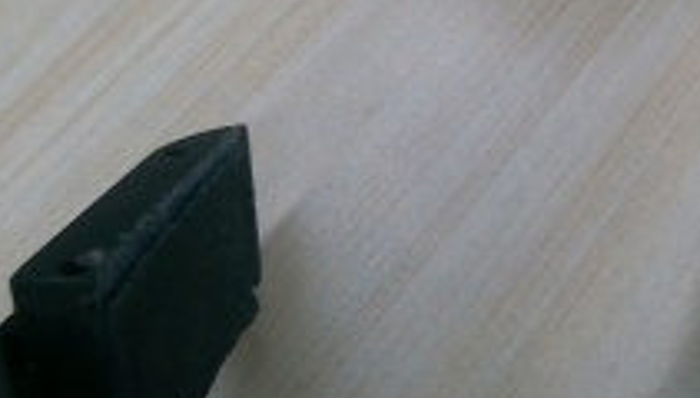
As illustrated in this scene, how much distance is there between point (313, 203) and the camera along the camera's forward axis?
111mm

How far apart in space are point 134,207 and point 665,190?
7.4 centimetres

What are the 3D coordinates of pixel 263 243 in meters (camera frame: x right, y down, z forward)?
(-0.012, 0.006, 0.110)

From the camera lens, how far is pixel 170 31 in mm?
127

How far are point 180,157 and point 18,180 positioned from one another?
51mm

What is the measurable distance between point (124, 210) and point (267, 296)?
0.04 metres

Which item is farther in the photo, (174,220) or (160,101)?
(160,101)

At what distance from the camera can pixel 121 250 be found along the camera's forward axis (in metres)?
0.07

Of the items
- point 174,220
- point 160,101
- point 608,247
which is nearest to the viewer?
point 174,220

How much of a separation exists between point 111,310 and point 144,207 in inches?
0.46

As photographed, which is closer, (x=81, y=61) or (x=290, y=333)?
(x=290, y=333)

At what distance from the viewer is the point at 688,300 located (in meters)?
0.10

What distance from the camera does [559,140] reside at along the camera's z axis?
0.11 meters

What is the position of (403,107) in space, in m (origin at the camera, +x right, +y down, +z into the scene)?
(0.009, -0.015, 0.115)

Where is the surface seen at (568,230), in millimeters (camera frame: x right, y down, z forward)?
(32, 5, 103)

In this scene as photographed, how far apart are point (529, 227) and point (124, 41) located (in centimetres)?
7.5

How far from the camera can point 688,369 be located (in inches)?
3.67

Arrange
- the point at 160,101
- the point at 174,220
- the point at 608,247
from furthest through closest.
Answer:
the point at 160,101, the point at 608,247, the point at 174,220

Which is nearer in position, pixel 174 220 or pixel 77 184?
pixel 174 220

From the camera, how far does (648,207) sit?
10.2cm

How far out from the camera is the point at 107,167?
0.12 metres

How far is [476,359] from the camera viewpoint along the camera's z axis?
0.10 meters

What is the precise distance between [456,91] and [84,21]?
0.07 metres
